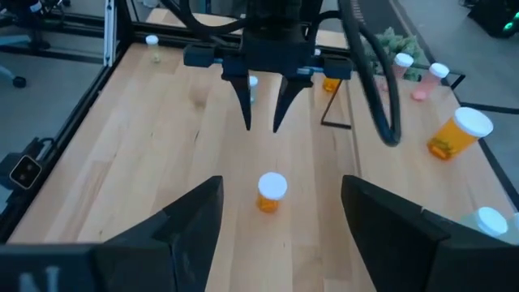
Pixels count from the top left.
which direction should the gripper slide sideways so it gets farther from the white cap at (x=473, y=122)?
Left.

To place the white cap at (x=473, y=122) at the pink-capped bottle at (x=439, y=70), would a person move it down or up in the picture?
Up.

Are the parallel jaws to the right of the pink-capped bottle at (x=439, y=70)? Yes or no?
No.

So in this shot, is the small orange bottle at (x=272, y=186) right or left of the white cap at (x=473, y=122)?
Left.

